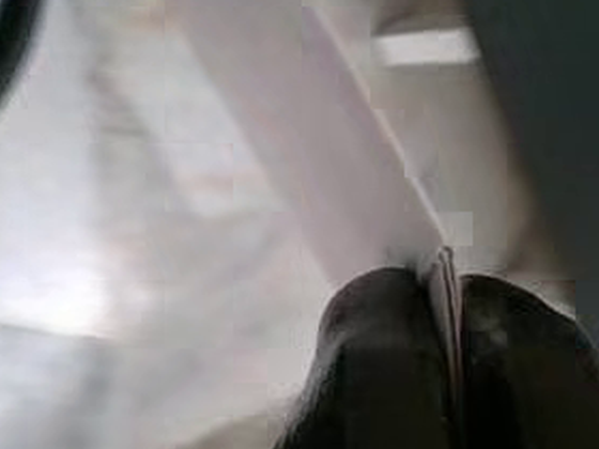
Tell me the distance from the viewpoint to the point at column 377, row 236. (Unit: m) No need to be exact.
Roughly 0.10 m from the viewpoint.
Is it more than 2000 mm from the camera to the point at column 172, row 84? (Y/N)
N
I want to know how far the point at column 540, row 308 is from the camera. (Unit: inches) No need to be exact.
It's 3 in away.
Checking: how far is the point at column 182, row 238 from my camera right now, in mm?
Estimated at 841 mm.
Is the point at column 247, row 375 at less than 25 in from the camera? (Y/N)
N
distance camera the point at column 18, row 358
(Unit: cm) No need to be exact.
I'd say 75 cm.
